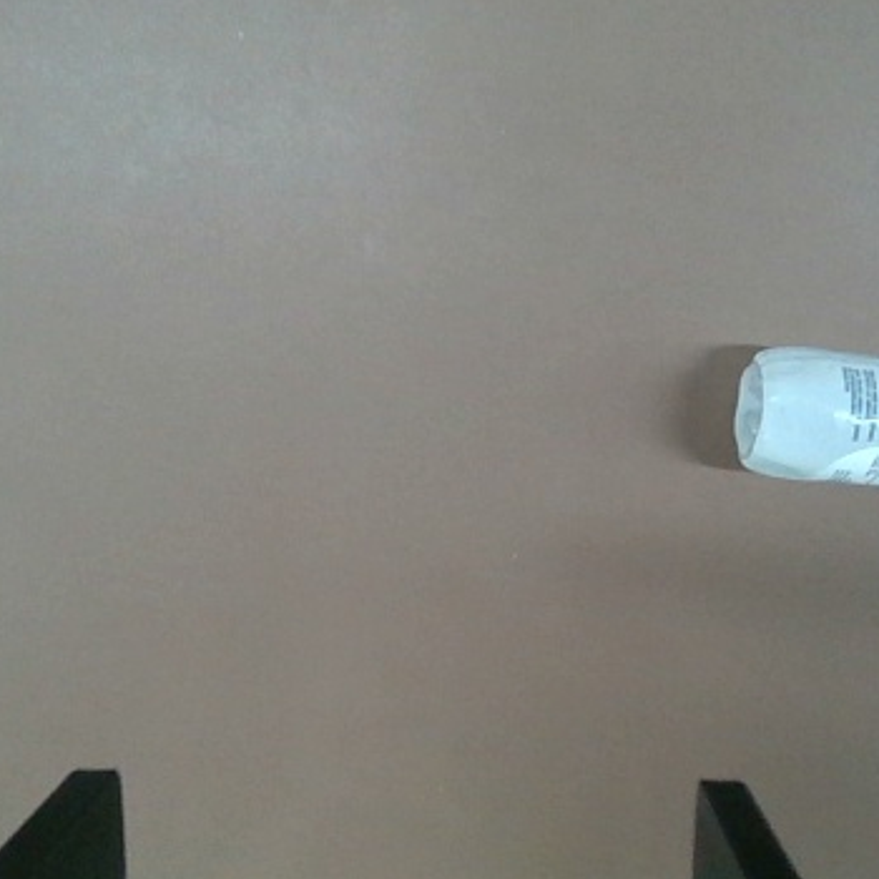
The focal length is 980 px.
### what sideways move puts the gripper in line with the can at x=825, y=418? Use inches. Tell me briefly.
7.8 in to the right, more or less.

### wrist view, fingers at the can, up or down? Tell me briefly.
Up, toward the can.

### gripper pushed 20 in where it points... still short of the can? Write 1 for yes and 0 for no.
0

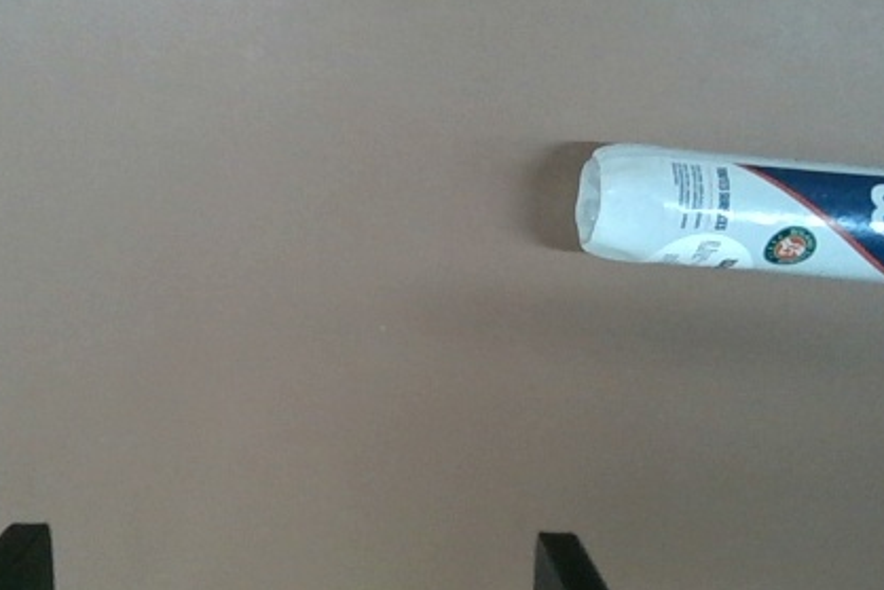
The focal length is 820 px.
### what sideways move puts the gripper in line with the can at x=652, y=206? Use inches. Tell me briefly.
7.6 in to the right, more or less.

### wrist view, fingers at the can, up or down? Tell me briefly.
Up, toward the can.

### gripper pushed 6 in where it points... still short of the can? Write 1 for yes and 0 for no.
1

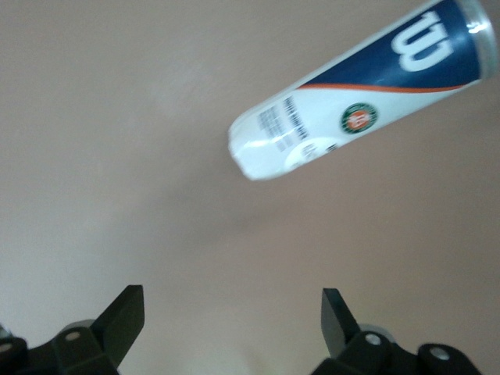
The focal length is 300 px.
### what sideways move puts the gripper in line with the can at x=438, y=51? Use inches. Tell me briefly.
5.5 in to the right, more or less.

### wrist view, fingers at the can, up or down? Tell me briefly.
Up, toward the can.

### gripper pushed 1 in where it points... still short of the can? Write 1 for yes and 0 for no.
1

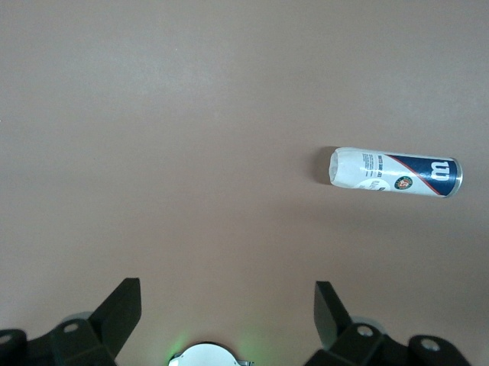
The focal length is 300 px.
### what sideways move puts the gripper in line with the can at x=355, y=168? Use inches. Tell me briefly.
7.8 in to the right, more or less.

### wrist view, fingers at the can, up or down? Tell me briefly.
Up, toward the can.

### gripper pushed 9 in where it points... still short of the can? Write 1 for yes and 0 for no.
1

